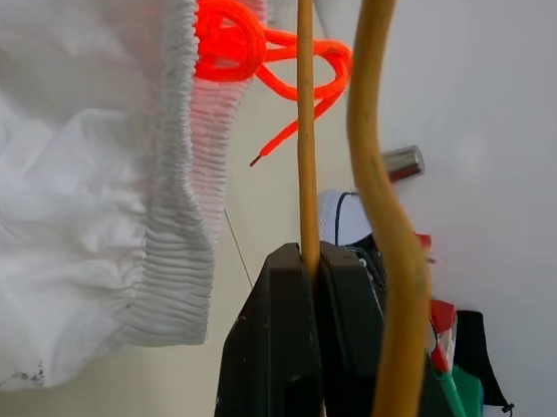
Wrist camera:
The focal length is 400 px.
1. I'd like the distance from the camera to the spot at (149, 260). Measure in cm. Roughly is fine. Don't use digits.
ten centimetres
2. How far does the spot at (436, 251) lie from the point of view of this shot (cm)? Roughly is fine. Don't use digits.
sixty-four centimetres
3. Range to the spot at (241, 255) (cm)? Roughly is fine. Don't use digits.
thirty centimetres
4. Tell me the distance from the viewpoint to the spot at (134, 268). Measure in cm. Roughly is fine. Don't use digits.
ten centimetres
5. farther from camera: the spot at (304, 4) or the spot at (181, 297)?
the spot at (181, 297)
